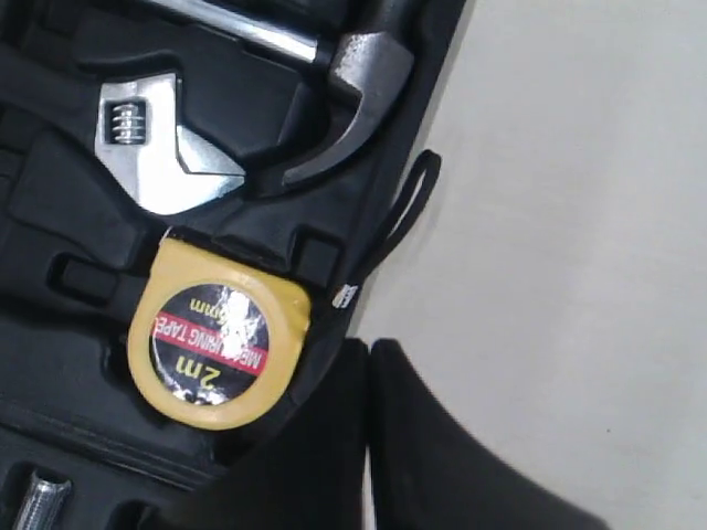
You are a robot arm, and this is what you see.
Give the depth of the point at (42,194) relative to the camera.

Close to 187 mm.

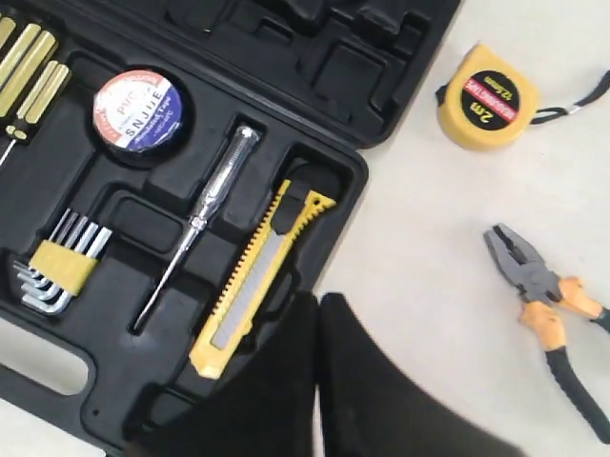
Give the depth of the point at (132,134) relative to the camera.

Close to 277 mm.

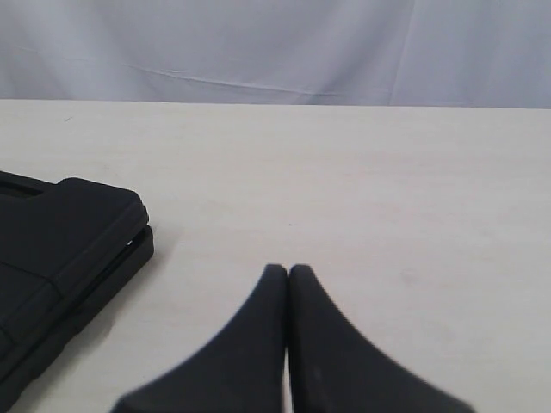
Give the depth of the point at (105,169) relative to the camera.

Close to 509 mm.

